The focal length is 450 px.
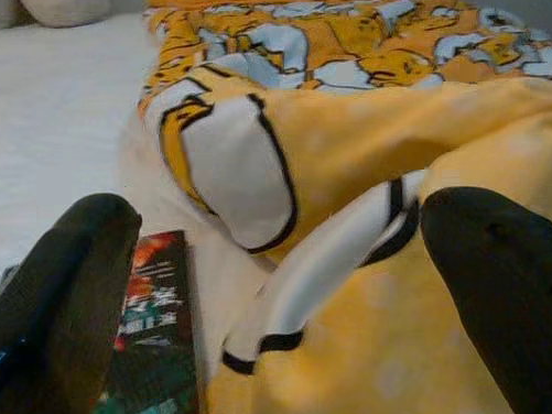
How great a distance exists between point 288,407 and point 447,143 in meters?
0.12

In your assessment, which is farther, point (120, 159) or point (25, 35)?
point (25, 35)

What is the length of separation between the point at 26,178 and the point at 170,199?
173 millimetres

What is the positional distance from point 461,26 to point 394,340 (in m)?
0.80

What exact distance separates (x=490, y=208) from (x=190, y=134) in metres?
0.26

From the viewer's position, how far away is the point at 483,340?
0.293ft

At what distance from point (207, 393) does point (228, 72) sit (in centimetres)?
28.0

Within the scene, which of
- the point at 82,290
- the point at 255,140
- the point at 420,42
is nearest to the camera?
the point at 82,290

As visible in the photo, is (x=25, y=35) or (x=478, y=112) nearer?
(x=478, y=112)

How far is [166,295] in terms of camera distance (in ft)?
0.95

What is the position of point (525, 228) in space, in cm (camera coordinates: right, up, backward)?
(4.2, -0.4, -7.9)

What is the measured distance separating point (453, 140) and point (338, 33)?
61.3 centimetres

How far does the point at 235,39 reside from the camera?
2.064 feet

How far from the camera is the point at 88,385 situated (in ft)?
0.24

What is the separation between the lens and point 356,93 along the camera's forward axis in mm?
216

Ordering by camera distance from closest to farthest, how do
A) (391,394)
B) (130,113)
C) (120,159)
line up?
(391,394), (120,159), (130,113)

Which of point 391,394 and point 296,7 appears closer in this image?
point 391,394

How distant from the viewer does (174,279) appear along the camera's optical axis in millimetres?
302

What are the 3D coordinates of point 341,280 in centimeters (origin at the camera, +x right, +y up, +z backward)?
(2.3, -2.6, -16.2)

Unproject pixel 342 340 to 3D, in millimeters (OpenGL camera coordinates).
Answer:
(21, -42, -147)

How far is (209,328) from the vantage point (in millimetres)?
278

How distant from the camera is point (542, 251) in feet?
0.24

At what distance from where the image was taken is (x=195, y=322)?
28.1 cm
